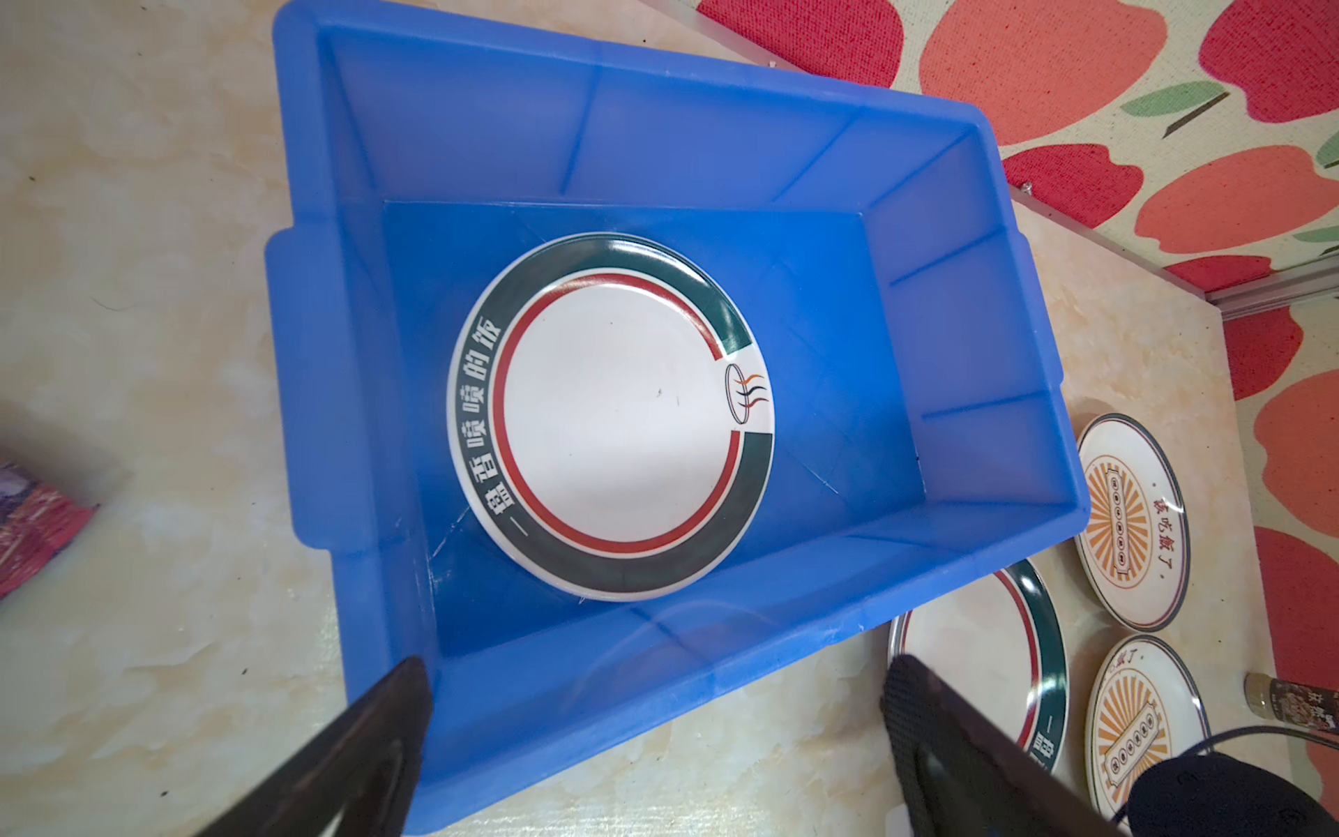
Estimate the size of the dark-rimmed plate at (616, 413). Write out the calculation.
Physical size: about 17.5 cm
Opposite edges: (611, 233), (611, 601)
Apparent size = 601 - 233 = 368 px
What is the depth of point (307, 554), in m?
0.207
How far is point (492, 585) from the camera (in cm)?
22.7
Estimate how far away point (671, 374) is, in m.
0.267
